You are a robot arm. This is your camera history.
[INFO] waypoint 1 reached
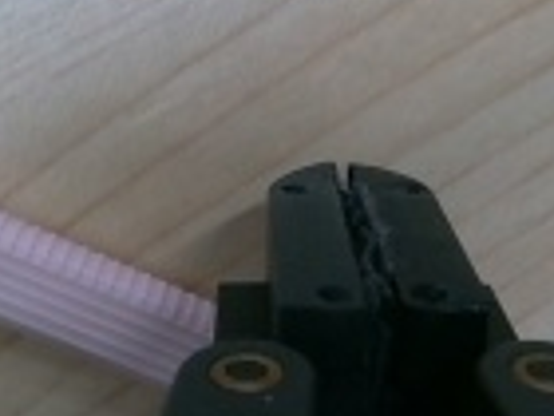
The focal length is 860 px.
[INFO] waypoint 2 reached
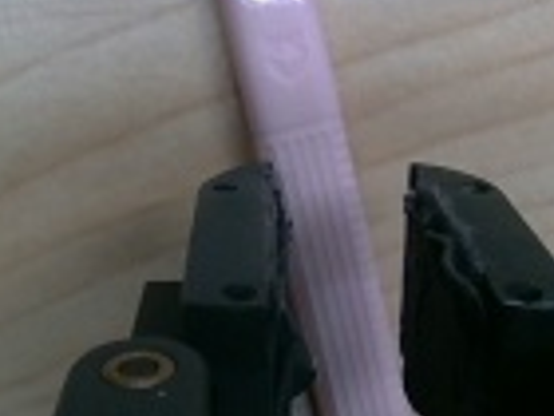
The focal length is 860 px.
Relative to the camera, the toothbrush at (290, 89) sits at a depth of 12 centimetres.
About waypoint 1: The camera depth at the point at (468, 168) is 12 centimetres.
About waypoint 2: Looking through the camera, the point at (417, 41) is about 12 centimetres away.
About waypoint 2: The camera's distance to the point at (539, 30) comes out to 13 centimetres.
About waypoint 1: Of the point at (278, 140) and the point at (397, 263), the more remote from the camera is the point at (278, 140).
